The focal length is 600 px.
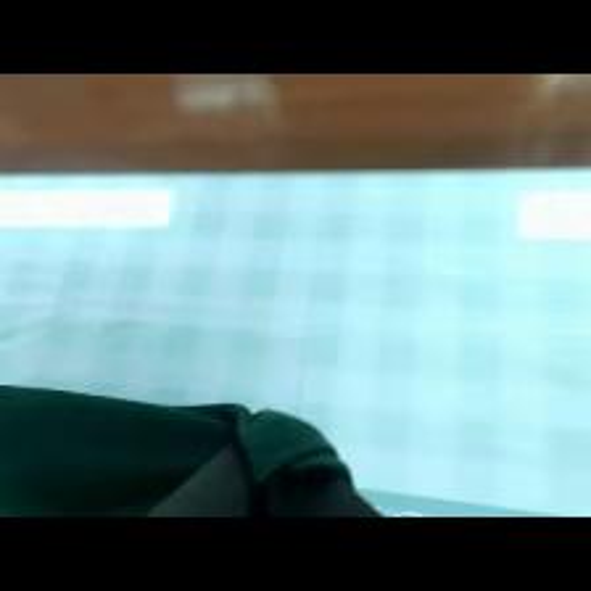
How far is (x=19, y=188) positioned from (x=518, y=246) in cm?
64.3

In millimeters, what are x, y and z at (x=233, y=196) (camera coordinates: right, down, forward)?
(-29, -164, 751)

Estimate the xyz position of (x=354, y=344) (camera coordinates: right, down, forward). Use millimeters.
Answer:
(104, 17, 638)

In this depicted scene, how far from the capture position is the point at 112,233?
76.9 centimetres

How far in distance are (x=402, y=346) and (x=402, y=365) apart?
0.021 meters

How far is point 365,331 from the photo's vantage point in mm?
642

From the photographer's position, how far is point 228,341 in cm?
67.1

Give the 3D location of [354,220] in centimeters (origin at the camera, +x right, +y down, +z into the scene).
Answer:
(11.4, -12.5, 70.0)

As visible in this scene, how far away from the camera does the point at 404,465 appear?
571 millimetres

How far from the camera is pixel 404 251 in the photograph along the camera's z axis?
66.9cm

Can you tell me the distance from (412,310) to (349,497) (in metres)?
0.522

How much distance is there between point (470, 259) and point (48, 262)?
510mm

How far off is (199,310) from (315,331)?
5.45 inches

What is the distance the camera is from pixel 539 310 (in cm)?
61.0

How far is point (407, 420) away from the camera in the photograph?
0.590m

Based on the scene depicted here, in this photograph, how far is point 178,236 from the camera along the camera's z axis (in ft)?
2.442

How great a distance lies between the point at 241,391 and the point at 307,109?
12.75 inches

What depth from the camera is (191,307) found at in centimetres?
70.0
